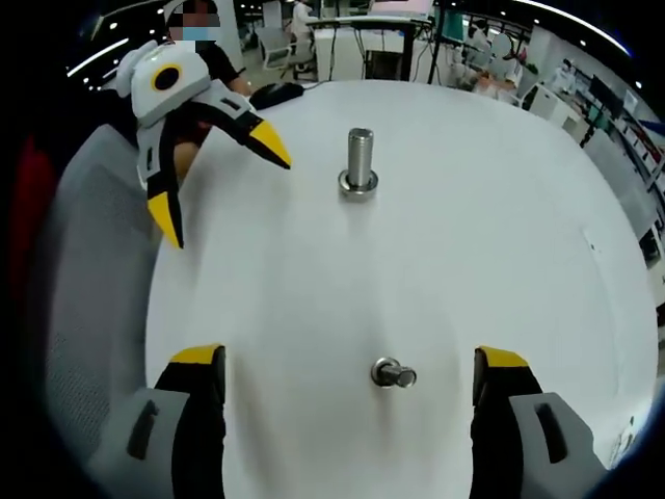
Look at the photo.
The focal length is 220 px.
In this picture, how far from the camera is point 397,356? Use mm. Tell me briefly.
Point 397,356 sits 137 mm from the camera.
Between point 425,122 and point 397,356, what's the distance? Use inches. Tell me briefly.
Point 425,122 and point 397,356 sit about 12.8 in from each other.
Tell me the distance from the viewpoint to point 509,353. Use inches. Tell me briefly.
Point 509,353 lies at roughly 2.9 in from the camera.
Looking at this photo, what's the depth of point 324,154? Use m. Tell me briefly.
The camera is separated from point 324,154 by 0.238 m.
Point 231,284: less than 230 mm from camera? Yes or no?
yes
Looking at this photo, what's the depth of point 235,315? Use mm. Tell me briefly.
The camera sees point 235,315 at a depth of 153 mm.
